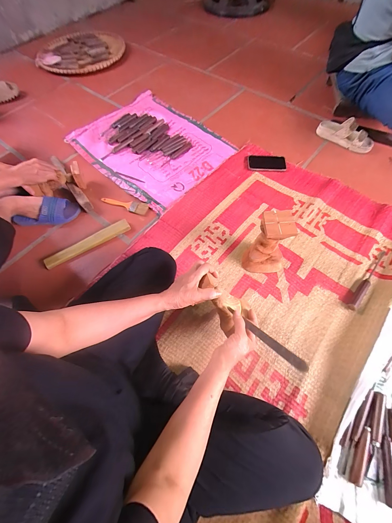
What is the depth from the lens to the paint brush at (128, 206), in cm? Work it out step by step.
Edges: (101, 198), (148, 210)
Actual size parallel to the image plane ≈ 17.4 cm
Apparent size = sqrt((148 - 101)^2 + (210 - 198)^2) = 49 px
Focal length ≈ 230 px
Distance = focal length * actual size / apparent size = 230 * 17.4 / 49 = 81.7 cm
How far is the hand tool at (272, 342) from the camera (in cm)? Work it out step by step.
Edges: (245, 325), (307, 370)
Actual size parallel to the image plane ≈ 16.6 cm
Apparent size = sqrt((307 - 245)^2 + (370 - 325)^2) = 77 px
Distance = focal length * actual size / apparent size = 230 * 16.6 / 77 = 49.6 cm
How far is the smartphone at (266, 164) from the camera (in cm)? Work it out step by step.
Edges: (246, 163), (286, 164)
Actual size parallel to the image plane ≈ 15.9 cm
Apparent size = sqrt((286 - 246)^2 + (164 - 163)^2) = 40 px
Distance = focal length * actual size / apparent size = 230 * 15.9 / 40 = 91.4 cm
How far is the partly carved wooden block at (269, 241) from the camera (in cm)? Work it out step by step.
Edges: (286, 210), (257, 273)
Actual size parallel to the image plane ≈ 20.2 cm
Apparent size = sqrt((286 - 257)^2 + (273 - 210)^2) = 69 px
Distance = focal length * actual size / apparent size = 230 * 20.2 / 69 = 67.3 cm
